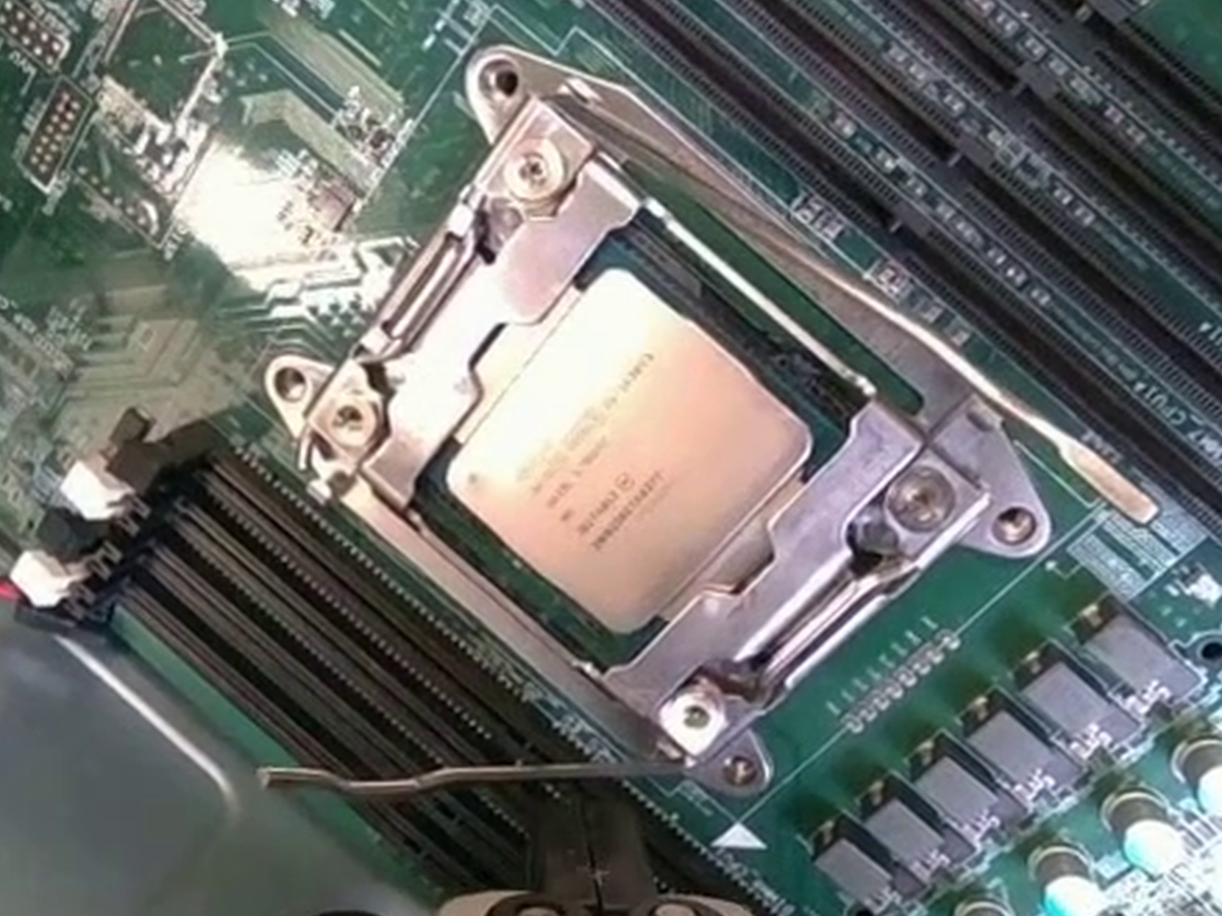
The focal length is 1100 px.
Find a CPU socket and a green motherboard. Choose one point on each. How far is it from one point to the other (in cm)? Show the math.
CPU socket: at (613, 427), depth ≈ 15.7 cm
Green motherboard: at (1045, 101), depth ≈ 13.4 cm
Gap in the image plane ≈ 6.4 cm
Depth gap = 15.7 − 13.4 = 2.3 cm
Total distance = √(gap in the image plane² + depth gap²) = √(6.4² + 2.3²) = 6.8 cm
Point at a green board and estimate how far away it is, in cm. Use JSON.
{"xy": [204, 115], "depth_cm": 16.9}
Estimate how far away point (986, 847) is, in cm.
16.9
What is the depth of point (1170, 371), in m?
0.139
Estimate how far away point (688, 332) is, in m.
0.151
